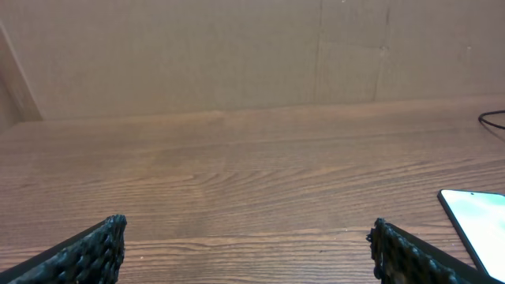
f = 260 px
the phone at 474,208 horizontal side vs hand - Right.
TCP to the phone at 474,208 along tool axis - 16.6 centimeters.
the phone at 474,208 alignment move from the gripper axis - Right by 26.3 centimeters, then down by 13.1 centimeters.
